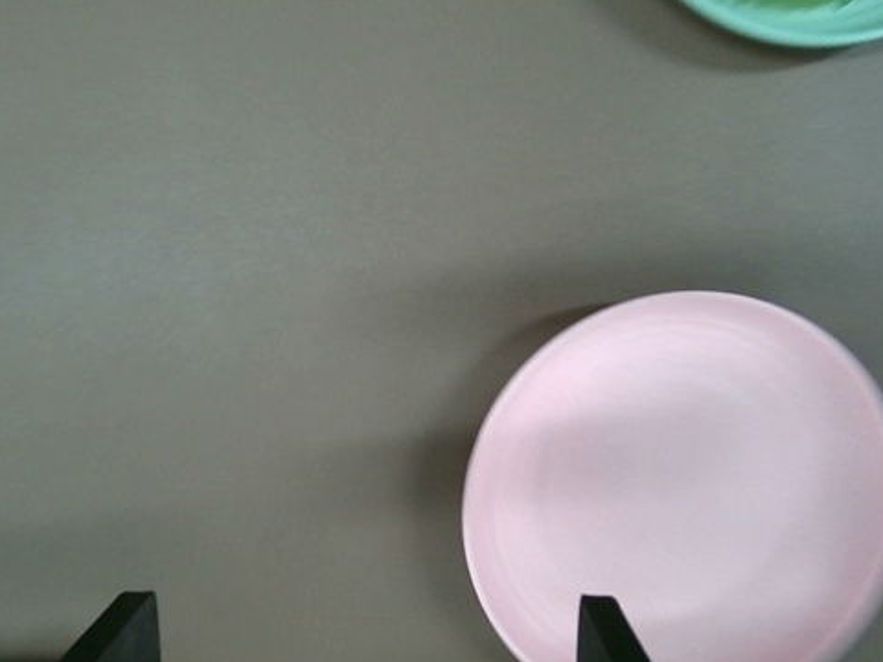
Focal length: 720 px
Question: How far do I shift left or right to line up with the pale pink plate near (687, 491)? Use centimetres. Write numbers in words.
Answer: Right: fourteen centimetres.

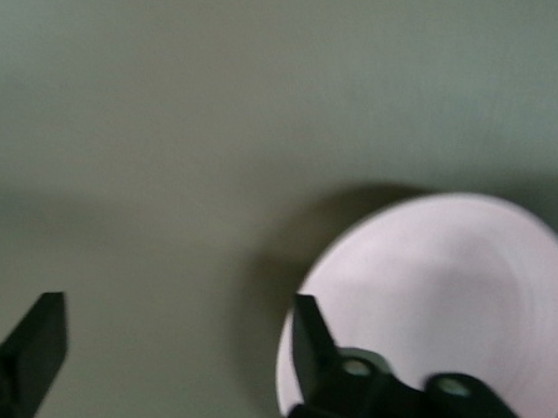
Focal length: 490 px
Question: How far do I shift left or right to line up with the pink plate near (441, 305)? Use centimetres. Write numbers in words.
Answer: Right: sixteen centimetres.

